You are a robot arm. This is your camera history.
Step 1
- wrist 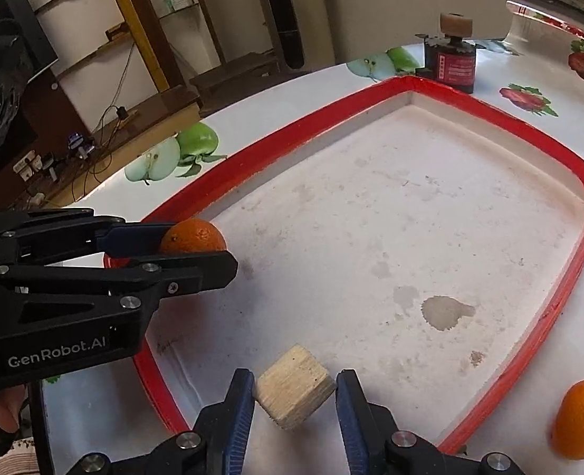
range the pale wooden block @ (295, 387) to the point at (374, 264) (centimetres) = 8.9
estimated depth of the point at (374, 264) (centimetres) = 17.5
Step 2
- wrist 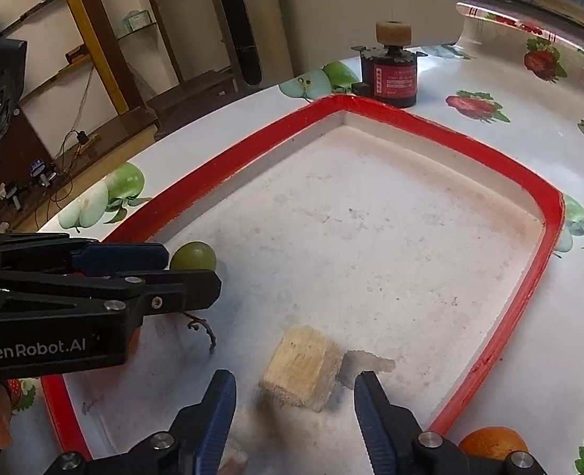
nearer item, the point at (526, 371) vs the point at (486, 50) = point at (526, 371)
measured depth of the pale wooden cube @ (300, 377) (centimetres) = 11.6
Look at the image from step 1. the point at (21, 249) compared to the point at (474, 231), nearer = point at (21, 249)
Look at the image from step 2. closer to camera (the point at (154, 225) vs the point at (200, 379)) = point at (200, 379)
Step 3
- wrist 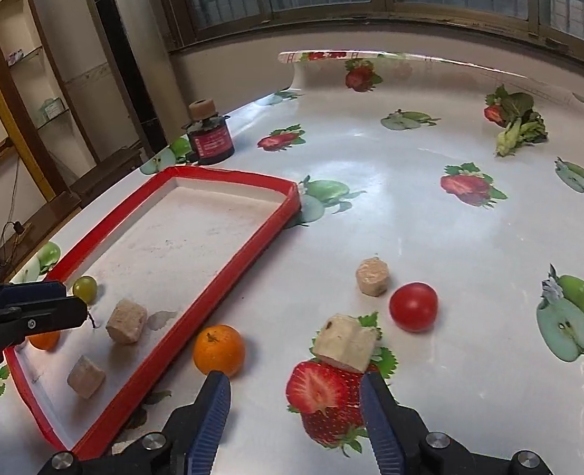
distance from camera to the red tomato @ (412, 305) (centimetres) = 18.9
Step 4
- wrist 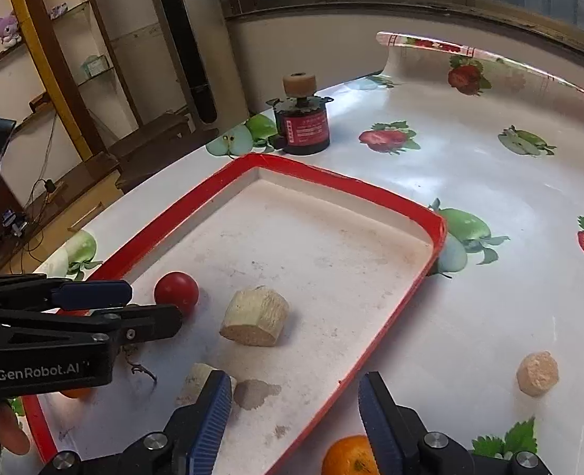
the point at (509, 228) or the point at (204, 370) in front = point at (204, 370)
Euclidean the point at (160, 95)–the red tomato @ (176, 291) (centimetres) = 210.0
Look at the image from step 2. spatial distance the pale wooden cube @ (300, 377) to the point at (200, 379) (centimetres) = 6.0
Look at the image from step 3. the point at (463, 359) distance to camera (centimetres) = 17.8
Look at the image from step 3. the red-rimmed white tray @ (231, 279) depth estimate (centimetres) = 24.6
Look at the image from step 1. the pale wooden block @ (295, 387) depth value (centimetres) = 10.8
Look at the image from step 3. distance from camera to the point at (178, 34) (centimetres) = 174.4
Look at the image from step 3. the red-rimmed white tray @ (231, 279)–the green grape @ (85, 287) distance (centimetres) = 15.8
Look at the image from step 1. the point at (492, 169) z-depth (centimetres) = 20.8
